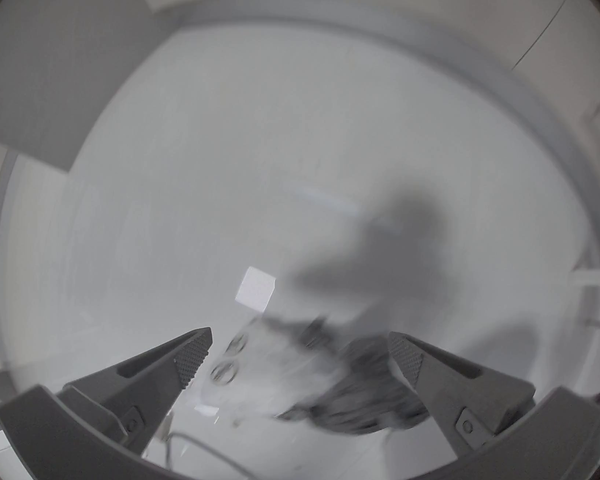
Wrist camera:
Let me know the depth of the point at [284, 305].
Roughly 7.7 in.
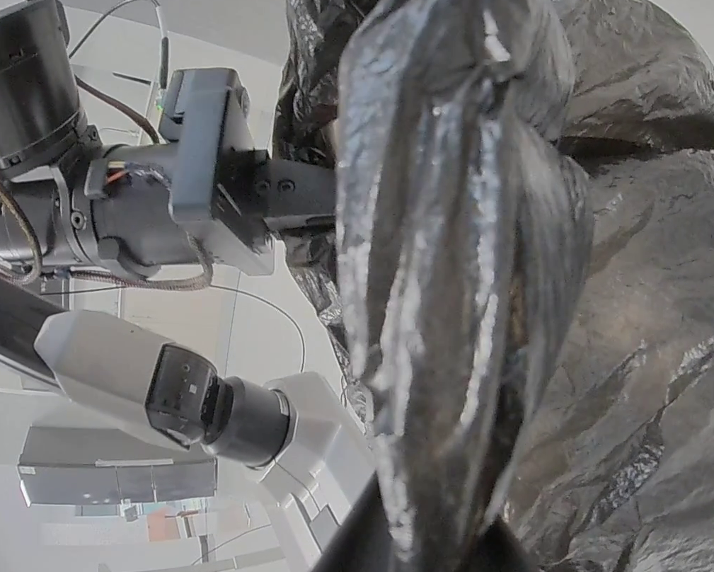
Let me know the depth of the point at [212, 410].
Roughly 12.6 in.
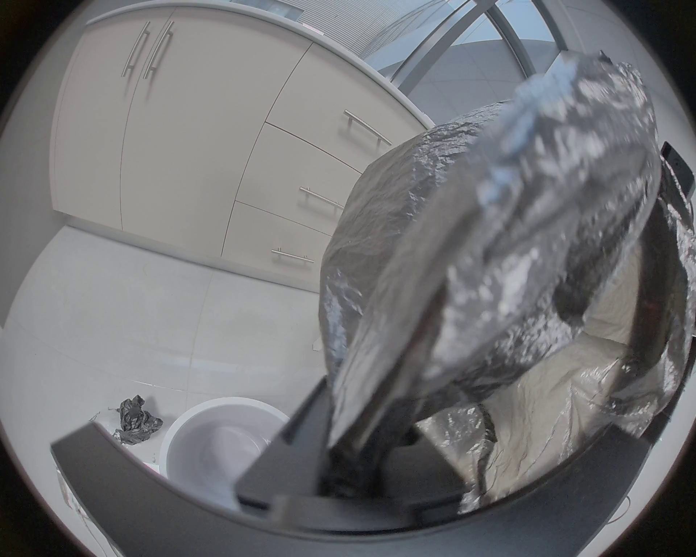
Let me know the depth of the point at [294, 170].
Roughly 17.5 in.
